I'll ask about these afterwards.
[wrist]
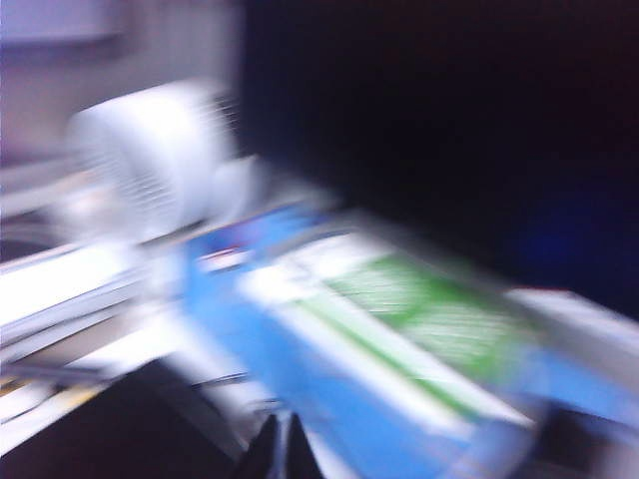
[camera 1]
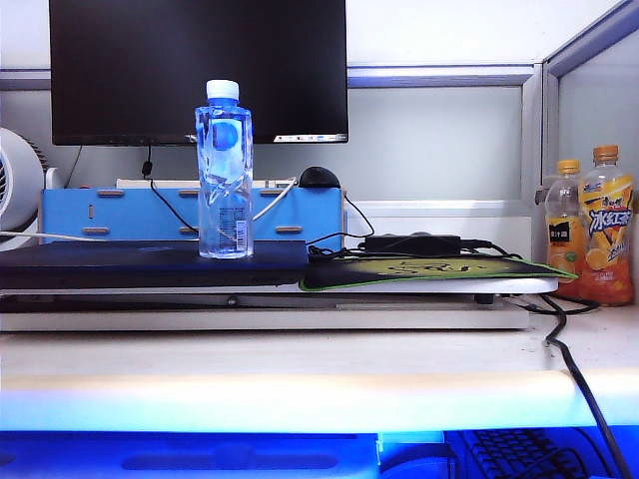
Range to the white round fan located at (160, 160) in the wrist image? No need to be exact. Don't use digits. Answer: Five hundred eighty-eight millimetres
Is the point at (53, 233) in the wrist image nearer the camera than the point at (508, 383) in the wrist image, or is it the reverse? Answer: The point at (508, 383) in the wrist image
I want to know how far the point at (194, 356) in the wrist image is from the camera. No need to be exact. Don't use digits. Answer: Five hundred forty-four millimetres
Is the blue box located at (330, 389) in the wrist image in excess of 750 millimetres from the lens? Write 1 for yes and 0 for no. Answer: 0
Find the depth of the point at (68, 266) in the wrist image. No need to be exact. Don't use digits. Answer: Six hundred nineteen millimetres
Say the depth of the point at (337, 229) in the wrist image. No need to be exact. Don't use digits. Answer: Five hundred seventy-eight millimetres
